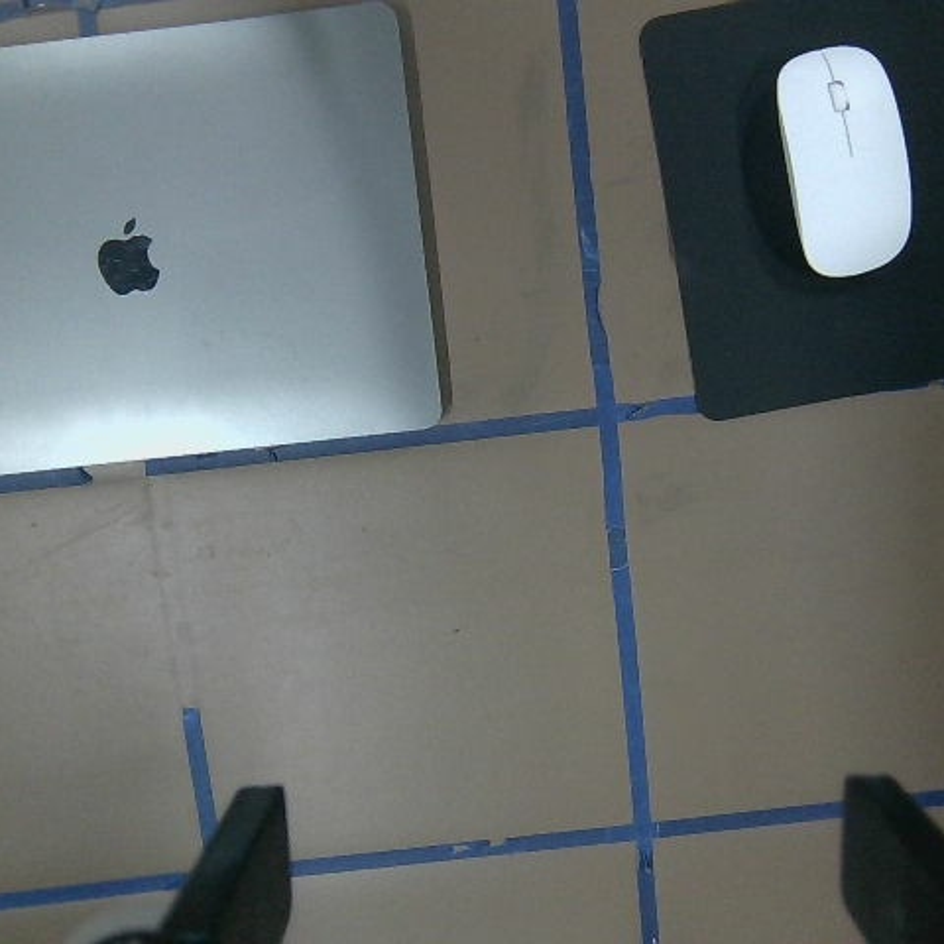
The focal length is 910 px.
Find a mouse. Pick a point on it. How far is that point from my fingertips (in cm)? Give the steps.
Where the fingertips would meet: at (561, 807), depth ~ 16.0 cm
Mouse: at (848, 168), depth ~ 45.2 cm
Ahead = object depth - fingertip depth = 45.2 - 16.0 = 29.2 cm
Right of the fingertips ~ 16.3 cm
Down from the fingertips ~ -20.8 cm
Straight-line distance = sqrt(ahead**2 + right**2 + down**2) = sqrt(29.2**2 + 16.3**2 + (-20.8)**2) = 39.4 cm
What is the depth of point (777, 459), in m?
0.496
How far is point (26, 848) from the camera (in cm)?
52.0
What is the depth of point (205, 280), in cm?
47.4
